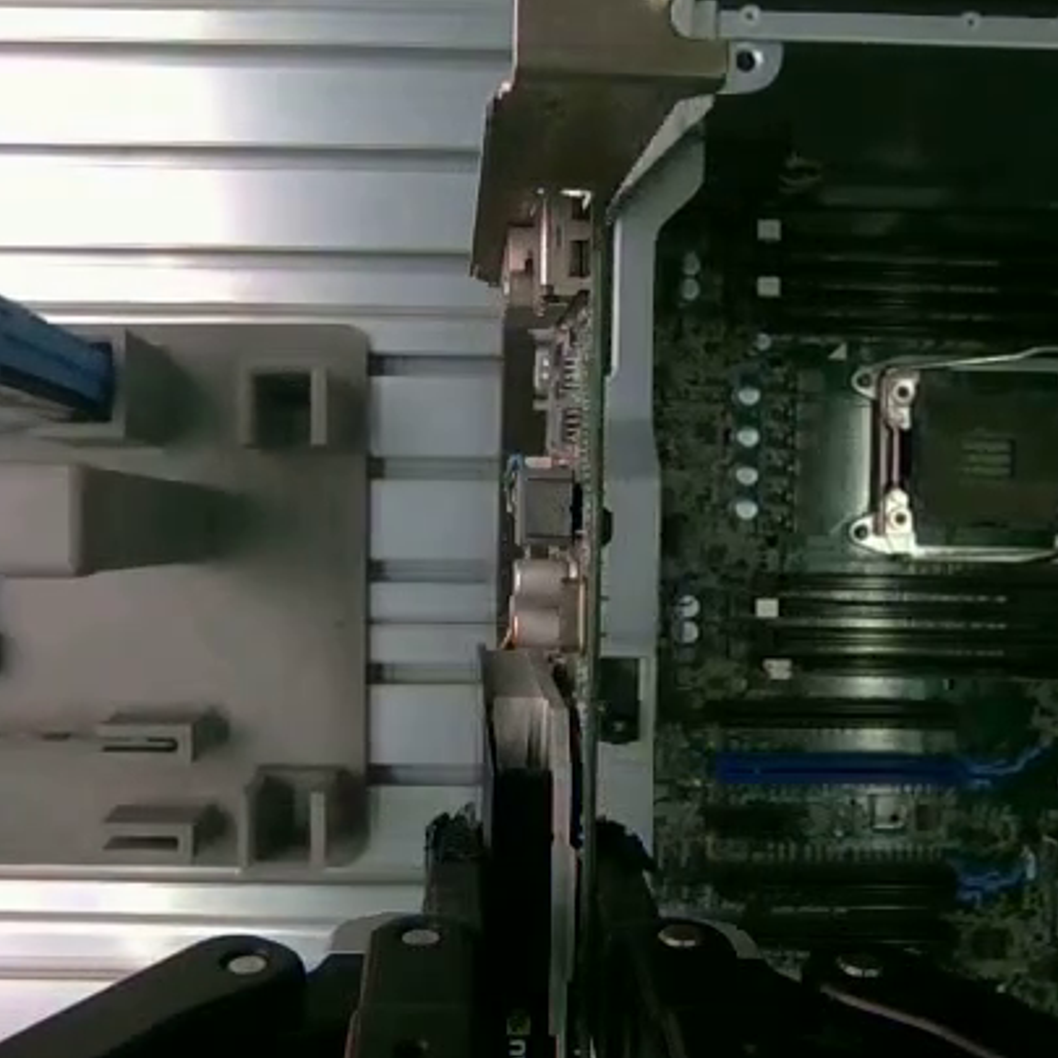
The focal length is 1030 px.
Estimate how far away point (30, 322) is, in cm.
29.3
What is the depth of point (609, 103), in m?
0.113
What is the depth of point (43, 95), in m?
0.395
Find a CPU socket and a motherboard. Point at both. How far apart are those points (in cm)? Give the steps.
CPU socket: at (988, 442), depth ≈ 38.0 cm
Motherboard: at (988, 701), depth ≈ 38.2 cm
Gap across the image ≈ 9.6 cm
Depth gap = 38.2 - 38.0 = 0.2 cm
Distance = √(gap across the image² + depth gap²) = √(9.6² + 0.2²) = 9.6 cm
